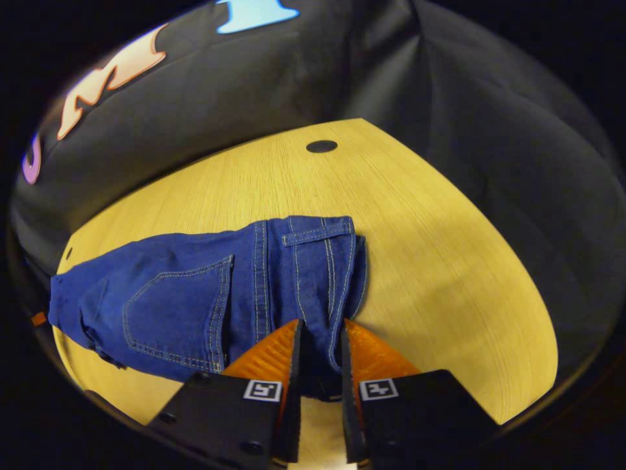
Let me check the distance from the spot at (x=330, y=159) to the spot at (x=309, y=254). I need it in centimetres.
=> 21.4 centimetres.
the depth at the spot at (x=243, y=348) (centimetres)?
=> 12.4 centimetres.
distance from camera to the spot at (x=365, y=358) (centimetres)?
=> 8.5 centimetres.
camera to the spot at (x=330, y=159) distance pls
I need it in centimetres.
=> 31.5 centimetres.
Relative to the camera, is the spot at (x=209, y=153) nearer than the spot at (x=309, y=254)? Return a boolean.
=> False
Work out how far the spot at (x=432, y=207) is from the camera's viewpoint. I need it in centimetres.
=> 21.4 centimetres.
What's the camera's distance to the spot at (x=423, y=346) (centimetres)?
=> 12.0 centimetres.
